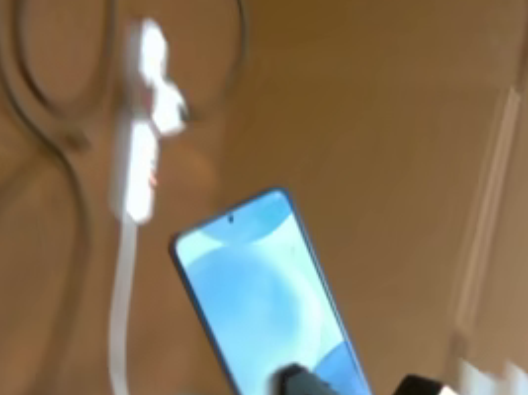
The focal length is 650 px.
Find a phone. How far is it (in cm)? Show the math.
Pixel: (246, 259)
Opposite edges: (216, 351), (333, 299)
Apparent size = √((333 − 216)² + (351 − 299)²) = 128 px
Real size ≈ 7.5 cm
Depth = focal length × real size ÷ apparent size = 650 × 7.5 ÷ 128 = 38.1 cm
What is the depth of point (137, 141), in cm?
70.3
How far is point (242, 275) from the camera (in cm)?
35.2
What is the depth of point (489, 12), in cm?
94.1
